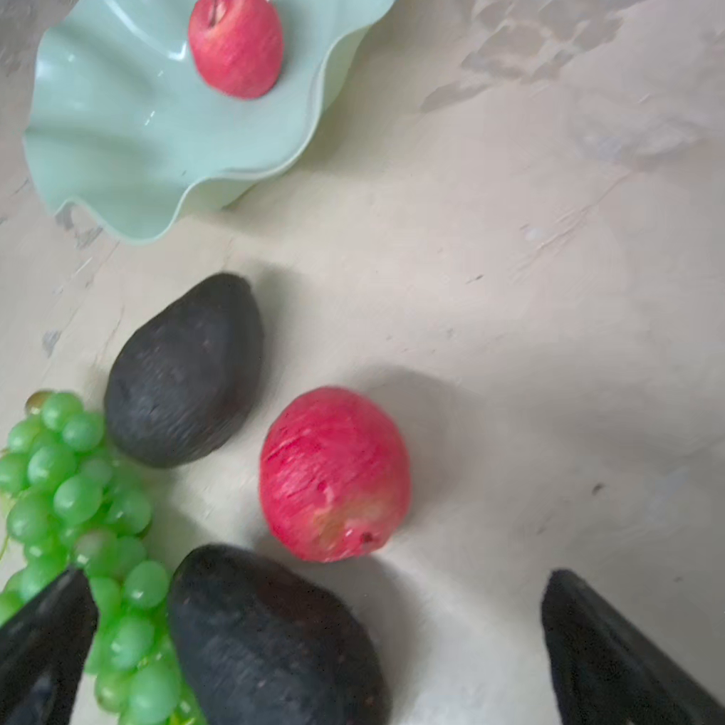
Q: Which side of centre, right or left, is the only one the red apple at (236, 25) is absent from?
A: right
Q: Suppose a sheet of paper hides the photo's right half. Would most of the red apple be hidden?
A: no
